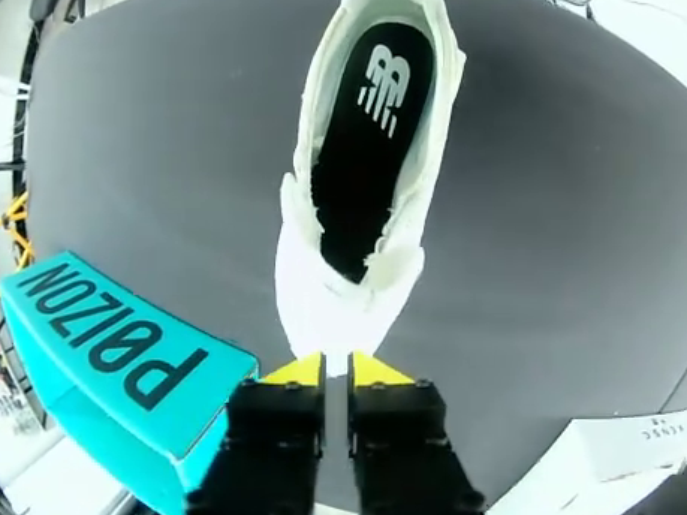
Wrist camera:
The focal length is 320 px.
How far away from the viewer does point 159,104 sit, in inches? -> Roughly 10.6 in.
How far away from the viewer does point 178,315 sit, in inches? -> Roughly 13.4 in.
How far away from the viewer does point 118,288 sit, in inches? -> Roughly 13.8 in.
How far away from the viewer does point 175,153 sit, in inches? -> Roughly 11.0 in.
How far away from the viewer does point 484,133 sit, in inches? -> Roughly 8.4 in.
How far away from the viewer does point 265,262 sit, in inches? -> Roughly 11.4 in.
